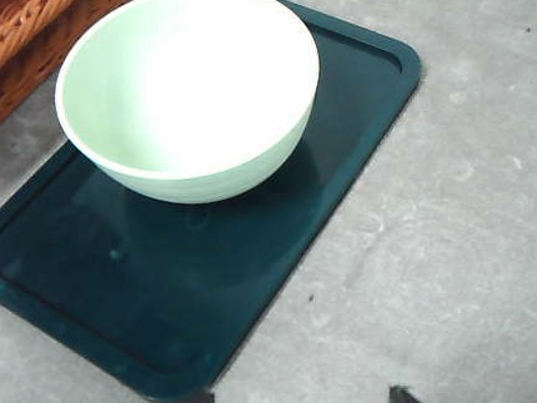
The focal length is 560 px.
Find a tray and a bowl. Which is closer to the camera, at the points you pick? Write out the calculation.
Tray: at (154, 288), depth ~ 30.0 cm
Bowl: at (186, 91), depth ~ 33.8 cm
Compare the depths: 30.0 < 33.8
Answer: tray
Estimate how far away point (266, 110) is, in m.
0.329
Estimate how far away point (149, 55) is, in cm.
32.4
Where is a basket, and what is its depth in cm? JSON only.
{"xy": [23, 35], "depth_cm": 31.9}
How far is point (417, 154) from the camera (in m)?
0.335
